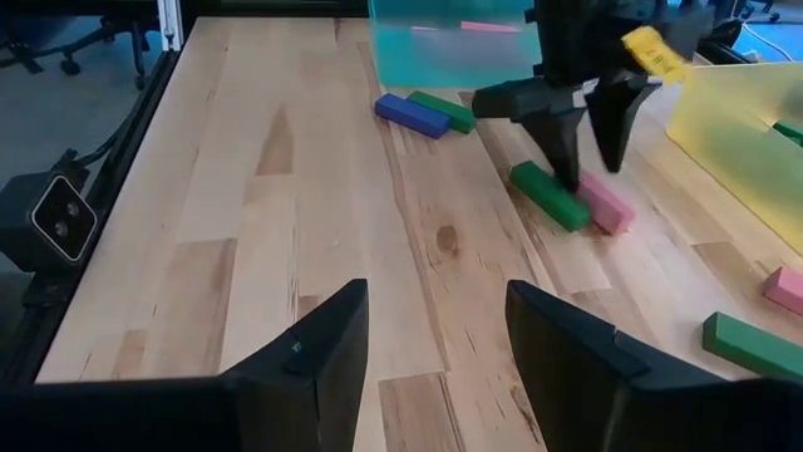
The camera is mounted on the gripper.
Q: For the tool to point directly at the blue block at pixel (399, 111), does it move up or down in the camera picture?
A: up
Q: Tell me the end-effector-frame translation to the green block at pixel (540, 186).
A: 9.9 cm right, then 3.4 cm down, then 23.9 cm forward
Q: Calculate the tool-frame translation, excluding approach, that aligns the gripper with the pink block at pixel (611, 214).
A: 15.2 cm right, then 5.0 cm down
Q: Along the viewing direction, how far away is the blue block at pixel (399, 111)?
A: approx. 40.4 cm
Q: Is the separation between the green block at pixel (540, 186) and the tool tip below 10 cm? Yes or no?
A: no
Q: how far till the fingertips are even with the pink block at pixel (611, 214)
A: approx. 21.5 cm
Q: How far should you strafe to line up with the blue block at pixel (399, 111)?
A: 2.1 cm left
